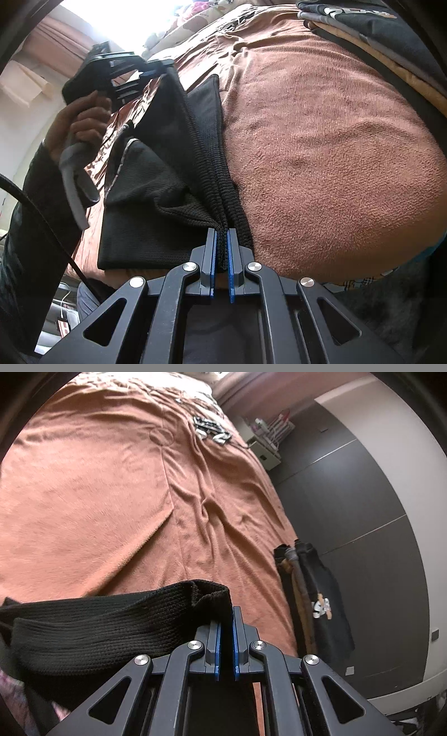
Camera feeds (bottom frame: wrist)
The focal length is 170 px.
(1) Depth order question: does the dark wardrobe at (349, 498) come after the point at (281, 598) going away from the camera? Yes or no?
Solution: yes
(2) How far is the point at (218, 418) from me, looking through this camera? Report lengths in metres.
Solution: 0.440 metres
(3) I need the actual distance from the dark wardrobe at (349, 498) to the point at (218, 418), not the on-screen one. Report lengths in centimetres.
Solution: 109.4 centimetres
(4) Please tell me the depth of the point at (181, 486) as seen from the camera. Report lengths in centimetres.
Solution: 25.9 centimetres
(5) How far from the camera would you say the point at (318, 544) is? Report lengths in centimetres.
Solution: 119.0 centimetres
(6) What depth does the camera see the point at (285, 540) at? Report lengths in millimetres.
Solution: 470 millimetres
